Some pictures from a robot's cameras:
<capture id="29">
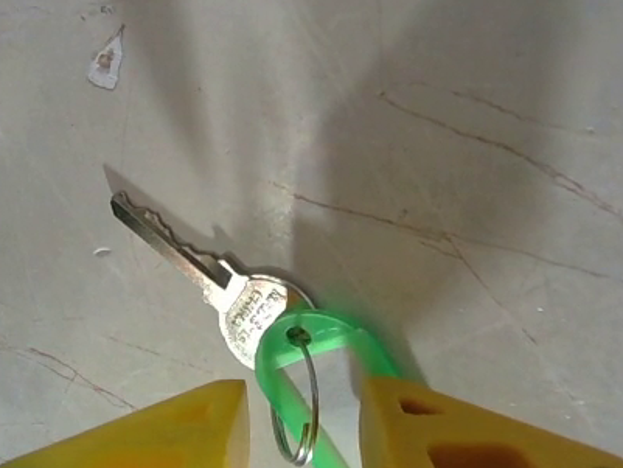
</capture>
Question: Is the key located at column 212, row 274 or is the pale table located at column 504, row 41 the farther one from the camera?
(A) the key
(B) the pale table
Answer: A

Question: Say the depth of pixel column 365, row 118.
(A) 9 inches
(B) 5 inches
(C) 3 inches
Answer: C

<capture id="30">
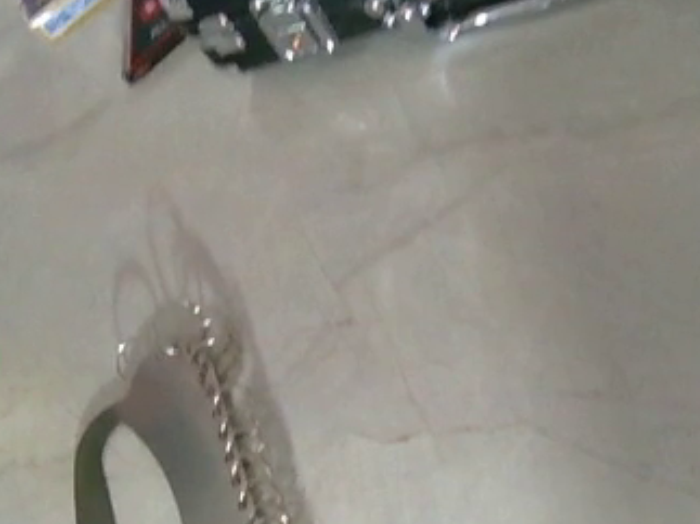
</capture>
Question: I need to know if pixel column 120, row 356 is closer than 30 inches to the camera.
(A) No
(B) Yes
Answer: B

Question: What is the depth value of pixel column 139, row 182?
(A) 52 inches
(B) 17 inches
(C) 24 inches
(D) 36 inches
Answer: B

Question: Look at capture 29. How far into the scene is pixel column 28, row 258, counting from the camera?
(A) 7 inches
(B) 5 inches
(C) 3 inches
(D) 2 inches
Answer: B

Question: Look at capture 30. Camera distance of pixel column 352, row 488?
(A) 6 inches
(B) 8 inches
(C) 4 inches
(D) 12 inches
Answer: D

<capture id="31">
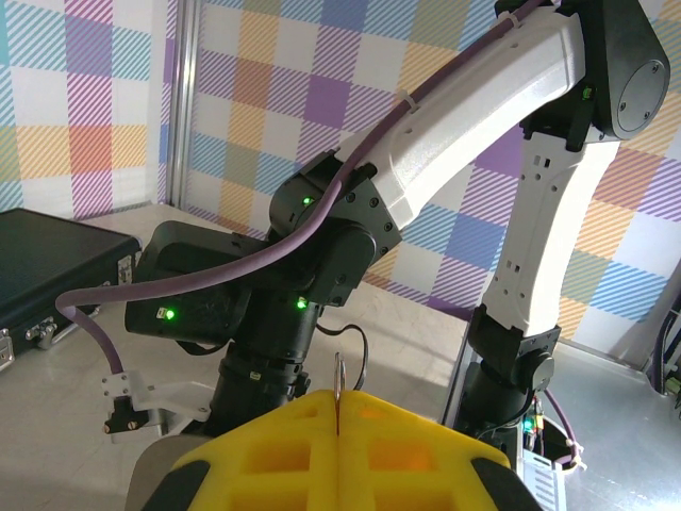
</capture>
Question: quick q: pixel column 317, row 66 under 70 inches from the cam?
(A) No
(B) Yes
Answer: B

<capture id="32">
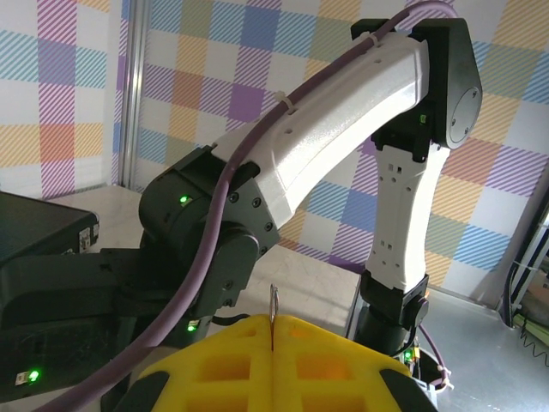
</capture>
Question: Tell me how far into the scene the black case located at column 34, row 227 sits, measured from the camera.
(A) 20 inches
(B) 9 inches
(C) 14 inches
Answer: A

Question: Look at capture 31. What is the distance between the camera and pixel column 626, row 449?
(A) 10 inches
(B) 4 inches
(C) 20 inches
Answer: C

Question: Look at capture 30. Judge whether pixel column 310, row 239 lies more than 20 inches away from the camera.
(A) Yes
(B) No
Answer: B

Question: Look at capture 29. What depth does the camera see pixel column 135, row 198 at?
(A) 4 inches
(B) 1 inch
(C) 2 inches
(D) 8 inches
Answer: A

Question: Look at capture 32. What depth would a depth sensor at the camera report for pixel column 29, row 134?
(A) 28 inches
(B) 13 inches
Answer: A

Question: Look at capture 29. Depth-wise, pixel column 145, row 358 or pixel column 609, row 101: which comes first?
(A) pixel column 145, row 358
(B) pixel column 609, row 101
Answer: B

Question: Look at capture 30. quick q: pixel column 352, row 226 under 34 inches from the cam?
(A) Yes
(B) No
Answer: A

